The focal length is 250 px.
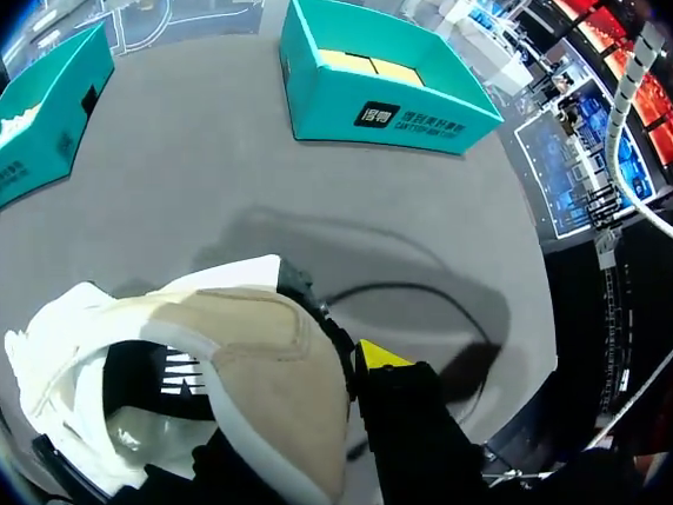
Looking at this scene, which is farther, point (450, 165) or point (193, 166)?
point (450, 165)

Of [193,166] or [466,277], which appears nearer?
[193,166]

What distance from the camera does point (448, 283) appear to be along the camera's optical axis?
1.224 ft

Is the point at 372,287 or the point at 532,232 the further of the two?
the point at 532,232

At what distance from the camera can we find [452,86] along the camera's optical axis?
433 mm

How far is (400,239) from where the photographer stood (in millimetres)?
362

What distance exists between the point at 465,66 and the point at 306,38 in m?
0.373

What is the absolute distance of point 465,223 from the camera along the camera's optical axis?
422mm

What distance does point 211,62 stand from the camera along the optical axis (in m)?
0.339

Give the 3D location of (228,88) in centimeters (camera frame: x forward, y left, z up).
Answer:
(33.6, 18.7, 28.4)

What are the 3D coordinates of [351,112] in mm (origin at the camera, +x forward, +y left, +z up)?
(308, -20, 194)

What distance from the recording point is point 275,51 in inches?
15.52

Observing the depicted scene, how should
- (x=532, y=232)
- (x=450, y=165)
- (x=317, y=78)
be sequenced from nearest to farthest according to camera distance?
(x=317, y=78) → (x=450, y=165) → (x=532, y=232)

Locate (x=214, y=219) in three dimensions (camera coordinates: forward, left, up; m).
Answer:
(0.284, 0.152, 0.041)

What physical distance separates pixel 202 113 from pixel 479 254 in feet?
1.775

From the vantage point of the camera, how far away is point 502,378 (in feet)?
1.210

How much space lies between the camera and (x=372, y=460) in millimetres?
260

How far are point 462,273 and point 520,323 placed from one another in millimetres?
222

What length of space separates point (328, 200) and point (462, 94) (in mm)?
402

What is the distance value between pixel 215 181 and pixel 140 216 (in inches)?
4.54

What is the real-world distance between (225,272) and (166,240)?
0.207 metres

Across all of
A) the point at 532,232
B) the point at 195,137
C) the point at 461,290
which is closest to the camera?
the point at 195,137

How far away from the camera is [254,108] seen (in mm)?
342
